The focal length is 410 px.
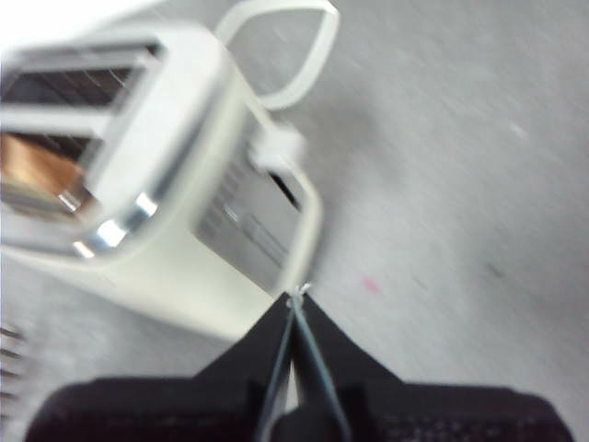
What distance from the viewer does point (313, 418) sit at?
0.275 feet

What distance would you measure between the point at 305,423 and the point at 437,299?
0.235 m

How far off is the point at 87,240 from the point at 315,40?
14.84 inches

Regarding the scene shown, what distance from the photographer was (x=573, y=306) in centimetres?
26.5

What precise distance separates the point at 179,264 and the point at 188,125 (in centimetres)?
7.1

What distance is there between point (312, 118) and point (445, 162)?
0.481 ft

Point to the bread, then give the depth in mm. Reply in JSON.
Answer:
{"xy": [37, 169], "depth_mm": 209}

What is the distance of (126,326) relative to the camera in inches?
15.33

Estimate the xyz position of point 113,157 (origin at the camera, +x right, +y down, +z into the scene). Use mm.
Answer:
(-95, -32, 211)

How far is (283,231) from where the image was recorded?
0.287m

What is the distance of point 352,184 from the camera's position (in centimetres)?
37.0

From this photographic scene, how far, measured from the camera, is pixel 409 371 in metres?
0.283

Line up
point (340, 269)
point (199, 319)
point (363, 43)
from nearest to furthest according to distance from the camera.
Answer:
1. point (199, 319)
2. point (340, 269)
3. point (363, 43)

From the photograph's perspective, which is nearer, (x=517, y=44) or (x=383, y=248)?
(x=383, y=248)

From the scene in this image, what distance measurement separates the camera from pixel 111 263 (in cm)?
19.5

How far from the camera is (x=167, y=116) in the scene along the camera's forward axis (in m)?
0.211

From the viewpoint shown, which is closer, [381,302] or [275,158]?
[275,158]

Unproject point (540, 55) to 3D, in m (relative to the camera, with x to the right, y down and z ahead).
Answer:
(0.206, -0.142, 0.360)
